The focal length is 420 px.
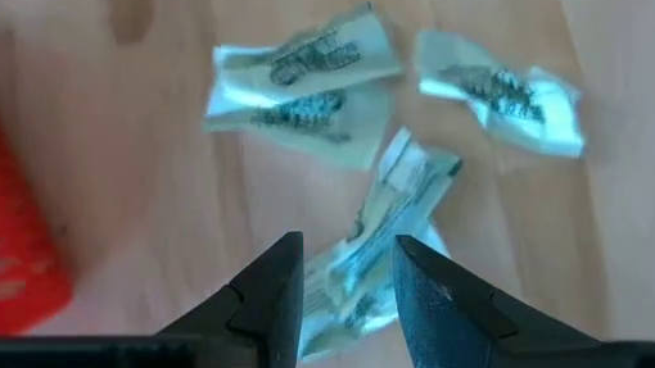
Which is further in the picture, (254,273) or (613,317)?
(613,317)

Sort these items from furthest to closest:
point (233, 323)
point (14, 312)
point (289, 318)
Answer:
point (14, 312) → point (289, 318) → point (233, 323)

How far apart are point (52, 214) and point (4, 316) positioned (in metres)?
0.042

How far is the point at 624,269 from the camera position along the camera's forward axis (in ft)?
0.445

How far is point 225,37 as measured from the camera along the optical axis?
0.154m

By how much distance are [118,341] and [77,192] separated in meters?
0.136

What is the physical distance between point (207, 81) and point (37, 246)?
79 mm

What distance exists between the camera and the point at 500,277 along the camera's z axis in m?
0.137

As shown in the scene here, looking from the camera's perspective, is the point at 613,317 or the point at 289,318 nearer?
the point at 289,318

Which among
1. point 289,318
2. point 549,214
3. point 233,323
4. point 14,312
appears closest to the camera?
point 233,323

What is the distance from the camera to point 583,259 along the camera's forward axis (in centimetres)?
13.7

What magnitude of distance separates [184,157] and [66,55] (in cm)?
6.4

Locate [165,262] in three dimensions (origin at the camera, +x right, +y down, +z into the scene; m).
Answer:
(-0.057, 0.027, 0.144)

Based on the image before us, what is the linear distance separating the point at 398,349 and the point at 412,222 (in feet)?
0.139

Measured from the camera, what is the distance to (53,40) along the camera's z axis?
0.157 meters

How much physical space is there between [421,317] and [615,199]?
3.72 inches

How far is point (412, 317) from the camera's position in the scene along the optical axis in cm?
9.2

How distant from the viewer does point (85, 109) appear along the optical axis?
15.3cm

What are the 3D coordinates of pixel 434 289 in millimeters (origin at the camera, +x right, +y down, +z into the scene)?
(20, 20, 79)

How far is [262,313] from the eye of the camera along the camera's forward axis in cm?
6.5

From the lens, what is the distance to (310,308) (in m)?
0.134

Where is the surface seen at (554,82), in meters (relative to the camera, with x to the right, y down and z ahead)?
(0.072, -0.032, 0.133)
